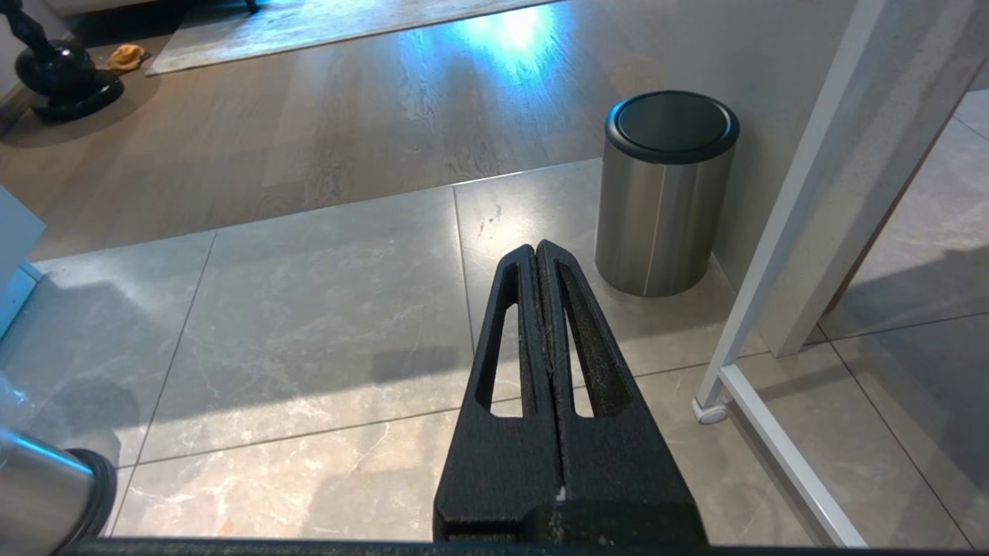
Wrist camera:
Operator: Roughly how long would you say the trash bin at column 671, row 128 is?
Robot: around 36.1 cm
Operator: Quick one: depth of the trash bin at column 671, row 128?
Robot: around 77.3 cm
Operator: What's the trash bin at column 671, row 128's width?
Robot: around 19.7 cm
